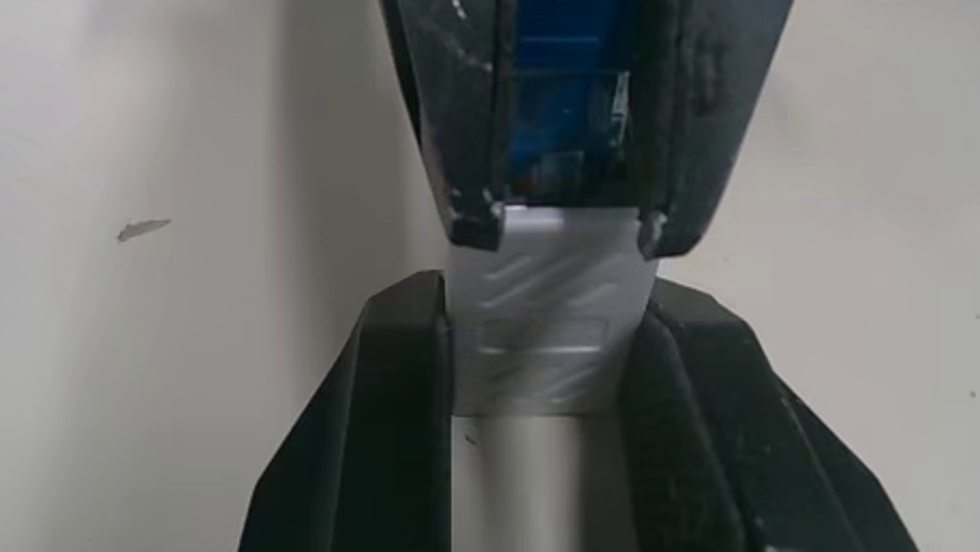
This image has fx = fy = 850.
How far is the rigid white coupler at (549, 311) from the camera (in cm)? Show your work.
Actual size ≈ 1.9 cm
Edges: (448, 311), (642, 311)
Size in the image = 642 − 448 = 194 px
Distance = focal length × actual size / size in the image = 850 × 1.9 / 194 = 8.3 cm
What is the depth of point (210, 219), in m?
0.119
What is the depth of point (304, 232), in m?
0.118
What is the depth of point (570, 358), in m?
0.088
